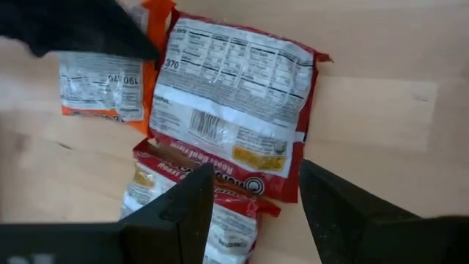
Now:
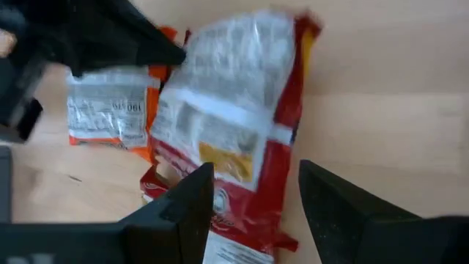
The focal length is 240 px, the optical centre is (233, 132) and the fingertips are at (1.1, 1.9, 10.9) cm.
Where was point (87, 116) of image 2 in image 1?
[81, 86]
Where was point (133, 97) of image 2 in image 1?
[130, 70]
